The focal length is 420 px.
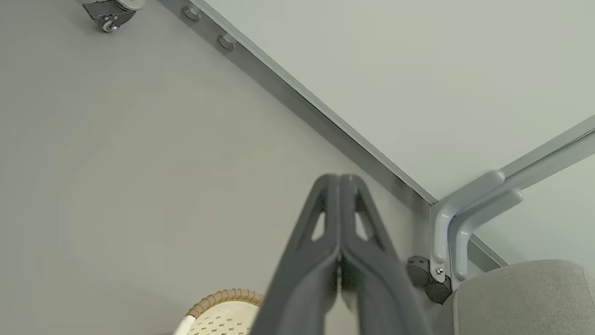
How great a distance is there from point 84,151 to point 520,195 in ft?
2.691

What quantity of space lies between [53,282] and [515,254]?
3.149 feet

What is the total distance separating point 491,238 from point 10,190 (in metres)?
0.944

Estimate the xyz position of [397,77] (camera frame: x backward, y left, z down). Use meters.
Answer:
(-0.778, -0.191, -0.170)

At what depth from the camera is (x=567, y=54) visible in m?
0.673

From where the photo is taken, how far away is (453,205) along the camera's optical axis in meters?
0.918

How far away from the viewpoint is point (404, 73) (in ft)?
2.518

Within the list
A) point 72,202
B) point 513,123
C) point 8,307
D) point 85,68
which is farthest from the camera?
point 513,123

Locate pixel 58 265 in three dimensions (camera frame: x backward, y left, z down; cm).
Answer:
(-49.2, 27.2, 11.2)

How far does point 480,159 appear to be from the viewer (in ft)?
2.781

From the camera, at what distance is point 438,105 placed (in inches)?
31.18

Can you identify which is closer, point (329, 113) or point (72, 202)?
point (72, 202)

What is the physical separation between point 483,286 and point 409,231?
0.857 ft

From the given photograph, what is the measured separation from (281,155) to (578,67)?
55.1 centimetres

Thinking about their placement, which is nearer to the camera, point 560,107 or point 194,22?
point 560,107

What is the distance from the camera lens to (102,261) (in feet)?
1.715

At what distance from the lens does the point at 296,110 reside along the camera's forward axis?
91.6cm

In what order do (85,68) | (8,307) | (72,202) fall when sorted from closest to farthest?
(8,307) → (72,202) → (85,68)

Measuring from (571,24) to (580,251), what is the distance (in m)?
0.570

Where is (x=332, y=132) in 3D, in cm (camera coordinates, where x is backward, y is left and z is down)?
(-96.1, -8.4, -8.1)

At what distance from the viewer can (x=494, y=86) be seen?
74.0 cm

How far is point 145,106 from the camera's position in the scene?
67.6cm

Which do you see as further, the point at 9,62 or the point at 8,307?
the point at 9,62
